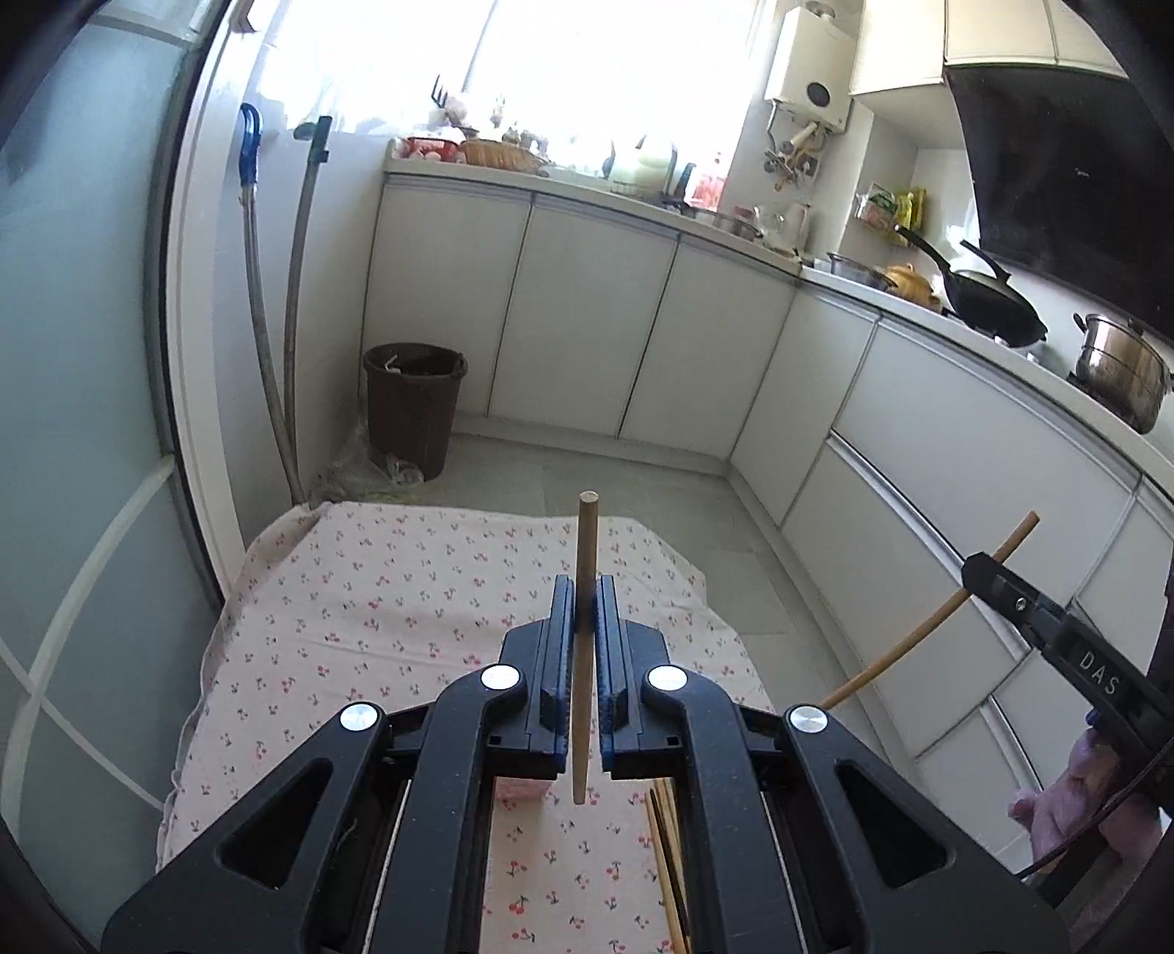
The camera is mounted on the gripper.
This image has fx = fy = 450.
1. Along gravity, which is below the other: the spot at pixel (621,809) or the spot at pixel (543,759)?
The spot at pixel (621,809)
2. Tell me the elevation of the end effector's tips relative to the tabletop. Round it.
31 cm
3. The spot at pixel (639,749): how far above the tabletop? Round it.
34 cm
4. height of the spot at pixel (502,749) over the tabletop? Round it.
33 cm
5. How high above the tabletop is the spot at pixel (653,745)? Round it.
34 cm
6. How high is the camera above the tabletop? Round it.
41 cm
